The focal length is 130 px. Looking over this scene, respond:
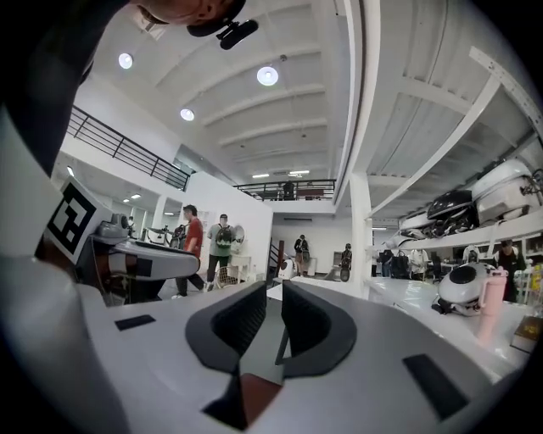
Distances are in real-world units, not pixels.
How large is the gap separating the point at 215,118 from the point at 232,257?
18.870 feet

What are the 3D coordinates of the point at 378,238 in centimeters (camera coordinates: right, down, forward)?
(473.6, 94.5, 467.4)

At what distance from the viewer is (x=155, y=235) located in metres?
3.023

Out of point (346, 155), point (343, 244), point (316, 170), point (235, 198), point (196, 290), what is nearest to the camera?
point (346, 155)

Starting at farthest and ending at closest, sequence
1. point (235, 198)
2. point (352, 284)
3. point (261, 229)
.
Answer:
point (235, 198), point (261, 229), point (352, 284)

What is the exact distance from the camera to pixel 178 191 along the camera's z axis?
4.381 meters

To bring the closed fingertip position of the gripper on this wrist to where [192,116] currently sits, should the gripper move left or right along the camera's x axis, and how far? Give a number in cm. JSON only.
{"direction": "left", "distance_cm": 273.0}

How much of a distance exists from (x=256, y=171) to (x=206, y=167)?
10.285 feet

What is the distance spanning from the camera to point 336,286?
3.356 ft

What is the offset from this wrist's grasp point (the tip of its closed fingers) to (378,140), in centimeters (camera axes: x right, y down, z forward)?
(124.8, -95.2, 98.7)

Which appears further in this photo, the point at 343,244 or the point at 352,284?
the point at 343,244

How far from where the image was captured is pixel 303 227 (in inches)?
207.53

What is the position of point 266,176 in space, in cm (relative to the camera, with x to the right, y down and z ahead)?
(-34.0, -264.3, 807.4)

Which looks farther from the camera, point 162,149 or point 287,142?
point 287,142

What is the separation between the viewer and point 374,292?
4.261 ft

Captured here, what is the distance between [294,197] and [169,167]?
524.5cm

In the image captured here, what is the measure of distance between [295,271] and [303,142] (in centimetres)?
575.6

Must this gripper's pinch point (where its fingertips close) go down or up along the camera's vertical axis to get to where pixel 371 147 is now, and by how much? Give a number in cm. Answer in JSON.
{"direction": "up", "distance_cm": 92.1}

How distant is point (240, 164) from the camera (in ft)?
25.115

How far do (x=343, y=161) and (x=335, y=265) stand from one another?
13.235 ft

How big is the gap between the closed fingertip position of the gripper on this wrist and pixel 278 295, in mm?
893

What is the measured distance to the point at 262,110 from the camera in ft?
13.821

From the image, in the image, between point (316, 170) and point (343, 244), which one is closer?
point (343, 244)

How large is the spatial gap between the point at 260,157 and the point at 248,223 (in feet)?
16.398

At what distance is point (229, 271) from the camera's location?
2.952 meters

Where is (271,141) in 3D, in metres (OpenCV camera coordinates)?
(-0.007, -3.702, 5.736)

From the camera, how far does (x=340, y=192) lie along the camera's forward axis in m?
2.955
